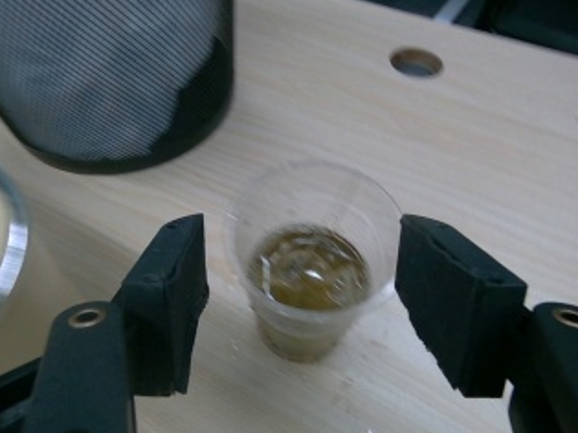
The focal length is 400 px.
Is it the surface at [566, 59] or the surface at [221, 109] that's closer to the camera?
(A) the surface at [566, 59]
(B) the surface at [221, 109]
Answer: B
Check if the surface at [44, 15] is closer to camera than the surface at [391, 175].
(A) Yes
(B) No
Answer: A
Estimate depth: the surface at [279, 277].
(A) 25.7 centimeters
(B) 17.8 centimeters
(C) 37.0 centimeters
(D) 12.4 centimeters
Answer: B
Camera distance of the surface at [534, 232]?
(A) 17.0 centimeters
(B) 27.1 centimeters
(C) 10.7 centimeters
(D) 43.2 centimeters
Answer: B
Could you estimate how far the surface at [28, 144] is from the camera?
(A) 27.5 centimeters
(B) 17.8 centimeters
(C) 11.5 centimeters
Answer: A
Not the pixel distance, the real one: how far is the surface at [28, 144] from the surface at [391, 175]?
(A) 61.3 centimeters
(B) 40.2 centimeters
(C) 26.3 centimeters
Answer: C
Let me check the distance from the surface at [44, 15] to the surface at [566, 59].
(A) 20.4 centimeters
(B) 91.7 centimeters
(C) 194.3 centimeters
(D) 43.3 centimeters
Answer: D
